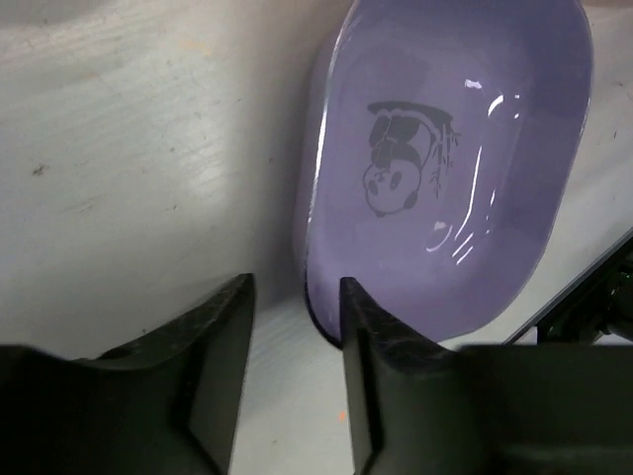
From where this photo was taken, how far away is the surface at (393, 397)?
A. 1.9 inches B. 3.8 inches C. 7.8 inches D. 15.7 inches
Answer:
A
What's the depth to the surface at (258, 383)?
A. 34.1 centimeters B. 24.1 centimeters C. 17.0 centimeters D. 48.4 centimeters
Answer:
C
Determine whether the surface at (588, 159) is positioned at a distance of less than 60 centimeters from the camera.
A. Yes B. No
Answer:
A
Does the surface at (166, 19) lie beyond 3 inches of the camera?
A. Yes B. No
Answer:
A
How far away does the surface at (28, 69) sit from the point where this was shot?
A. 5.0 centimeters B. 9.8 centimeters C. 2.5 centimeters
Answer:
B
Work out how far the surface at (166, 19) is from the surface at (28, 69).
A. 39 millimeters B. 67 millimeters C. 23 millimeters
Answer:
A
